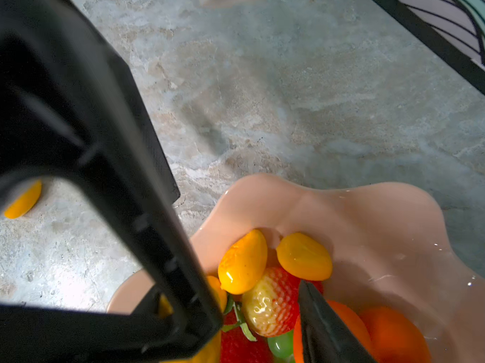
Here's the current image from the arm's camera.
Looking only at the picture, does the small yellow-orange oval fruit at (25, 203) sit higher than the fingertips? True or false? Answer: true
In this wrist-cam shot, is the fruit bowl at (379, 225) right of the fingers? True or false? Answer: true
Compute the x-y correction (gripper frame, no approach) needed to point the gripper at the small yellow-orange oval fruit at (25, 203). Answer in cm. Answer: left: 17.4 cm; down: 3.4 cm
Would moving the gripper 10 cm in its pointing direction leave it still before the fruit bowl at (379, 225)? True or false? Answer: false
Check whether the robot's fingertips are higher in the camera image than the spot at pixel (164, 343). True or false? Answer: true
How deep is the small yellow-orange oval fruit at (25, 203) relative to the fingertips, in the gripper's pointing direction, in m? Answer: 0.104 m
